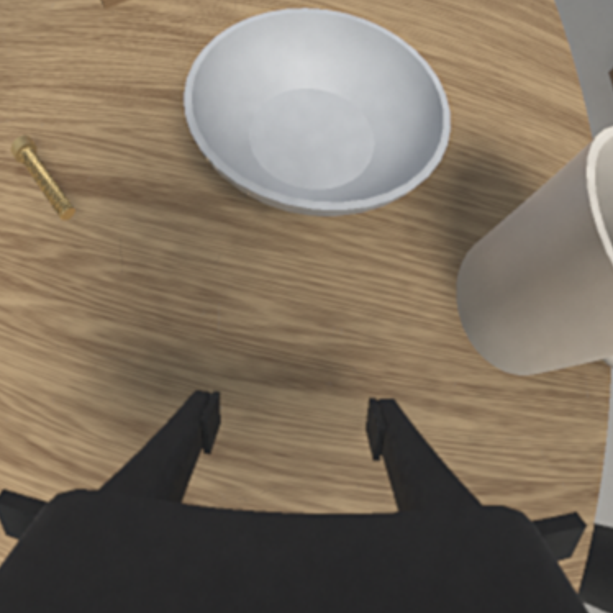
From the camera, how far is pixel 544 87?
22.5cm

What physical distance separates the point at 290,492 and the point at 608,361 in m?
0.146

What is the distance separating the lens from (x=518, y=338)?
0.146 metres

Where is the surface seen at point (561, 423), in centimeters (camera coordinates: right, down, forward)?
(11.8, 5.7, 17.4)

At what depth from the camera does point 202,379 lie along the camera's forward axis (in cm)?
16.3

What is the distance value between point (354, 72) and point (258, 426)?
17.0 cm

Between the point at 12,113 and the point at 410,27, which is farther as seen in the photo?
the point at 410,27

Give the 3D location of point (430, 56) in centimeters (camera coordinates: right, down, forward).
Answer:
(7.4, -14.6, 21.8)

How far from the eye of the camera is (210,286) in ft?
0.565

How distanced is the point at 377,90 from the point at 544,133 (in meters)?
0.109

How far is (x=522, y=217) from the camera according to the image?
0.136 metres

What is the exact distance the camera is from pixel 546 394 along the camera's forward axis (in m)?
0.176

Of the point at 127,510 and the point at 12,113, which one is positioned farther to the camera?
the point at 12,113

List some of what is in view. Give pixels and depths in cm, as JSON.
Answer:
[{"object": "bolt", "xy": [51, 190], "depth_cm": 16.4}, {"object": "bowl", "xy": [317, 112], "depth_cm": 19.4}, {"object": "mug", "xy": [576, 279], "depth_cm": 10.6}]

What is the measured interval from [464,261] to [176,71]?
17.4 cm

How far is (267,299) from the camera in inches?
6.83

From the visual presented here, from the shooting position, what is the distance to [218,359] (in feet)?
0.543
